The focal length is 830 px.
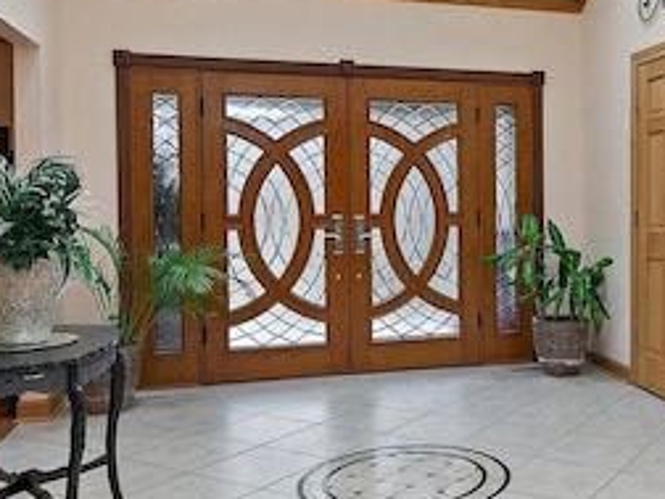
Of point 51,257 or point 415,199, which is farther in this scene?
point 415,199

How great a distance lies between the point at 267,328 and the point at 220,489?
1931 millimetres

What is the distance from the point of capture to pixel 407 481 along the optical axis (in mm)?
3622

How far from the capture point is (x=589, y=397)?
4.75m

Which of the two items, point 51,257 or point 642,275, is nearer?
point 51,257

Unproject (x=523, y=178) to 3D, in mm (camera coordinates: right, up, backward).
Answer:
(1340, 494, -5635)

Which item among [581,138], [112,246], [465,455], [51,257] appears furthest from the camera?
[581,138]

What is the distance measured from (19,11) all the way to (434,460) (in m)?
2.96

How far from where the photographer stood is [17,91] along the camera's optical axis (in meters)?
4.86

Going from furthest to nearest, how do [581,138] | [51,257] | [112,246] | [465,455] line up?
[581,138], [112,246], [465,455], [51,257]

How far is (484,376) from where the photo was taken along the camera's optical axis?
17.8 ft

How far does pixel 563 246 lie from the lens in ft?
17.5

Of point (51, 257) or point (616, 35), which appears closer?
point (51, 257)

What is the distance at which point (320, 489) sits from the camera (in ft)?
11.8

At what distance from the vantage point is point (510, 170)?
5647 millimetres

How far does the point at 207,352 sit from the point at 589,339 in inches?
98.0

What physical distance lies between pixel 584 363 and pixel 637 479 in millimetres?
2077

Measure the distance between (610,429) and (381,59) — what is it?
2786 mm

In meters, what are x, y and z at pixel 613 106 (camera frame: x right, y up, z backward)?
(1.83, 0.93, -5.13)

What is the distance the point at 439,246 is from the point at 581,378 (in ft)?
4.22

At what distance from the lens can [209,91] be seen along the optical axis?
5.40m

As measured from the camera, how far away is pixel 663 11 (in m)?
4.39

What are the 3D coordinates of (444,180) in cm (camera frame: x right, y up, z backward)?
(77, 47, -558)
